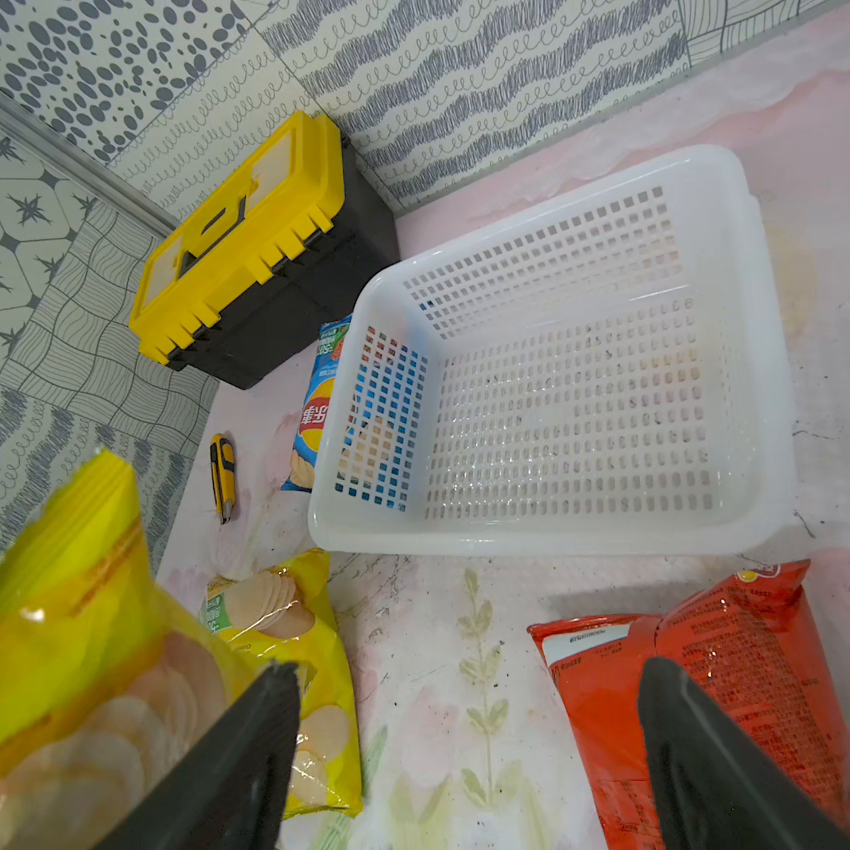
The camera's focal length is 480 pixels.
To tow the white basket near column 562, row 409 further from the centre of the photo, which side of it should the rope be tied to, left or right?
right
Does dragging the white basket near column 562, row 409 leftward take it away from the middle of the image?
no
